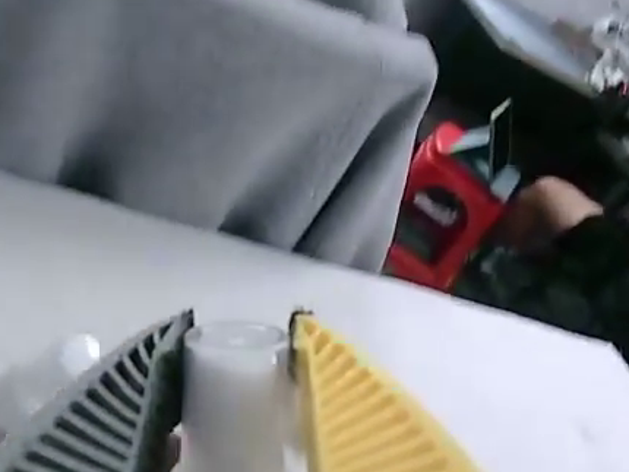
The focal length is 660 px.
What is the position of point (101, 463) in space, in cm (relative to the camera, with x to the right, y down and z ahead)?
(-2.8, 3.0, 8.8)

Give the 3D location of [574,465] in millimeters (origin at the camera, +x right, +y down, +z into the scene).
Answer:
(176, 156, 474)

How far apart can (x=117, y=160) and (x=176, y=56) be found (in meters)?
0.086

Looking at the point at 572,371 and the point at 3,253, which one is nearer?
the point at 3,253

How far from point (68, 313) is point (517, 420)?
0.311 m

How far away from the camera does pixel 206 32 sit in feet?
1.182

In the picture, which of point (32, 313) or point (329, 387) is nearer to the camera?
point (329, 387)

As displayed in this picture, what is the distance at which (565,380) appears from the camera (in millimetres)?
533

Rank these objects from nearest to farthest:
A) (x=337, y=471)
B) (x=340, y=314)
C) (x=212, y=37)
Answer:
(x=337, y=471)
(x=212, y=37)
(x=340, y=314)

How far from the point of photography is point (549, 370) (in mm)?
533

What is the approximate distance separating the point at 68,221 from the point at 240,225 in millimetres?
118

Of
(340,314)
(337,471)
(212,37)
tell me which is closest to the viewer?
(337,471)

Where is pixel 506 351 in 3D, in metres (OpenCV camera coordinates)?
(0.147, 0.088, 0.526)

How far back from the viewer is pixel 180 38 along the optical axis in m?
0.361

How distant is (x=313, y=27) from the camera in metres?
0.374

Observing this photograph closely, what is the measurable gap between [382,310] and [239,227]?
12.2cm

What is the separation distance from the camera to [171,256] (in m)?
0.437

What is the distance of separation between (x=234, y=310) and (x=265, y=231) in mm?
70

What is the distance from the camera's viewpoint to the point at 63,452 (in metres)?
0.088

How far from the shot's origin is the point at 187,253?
17.49 inches

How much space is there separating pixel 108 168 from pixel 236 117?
93 mm

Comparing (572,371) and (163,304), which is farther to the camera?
(572,371)

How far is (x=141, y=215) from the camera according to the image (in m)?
0.448
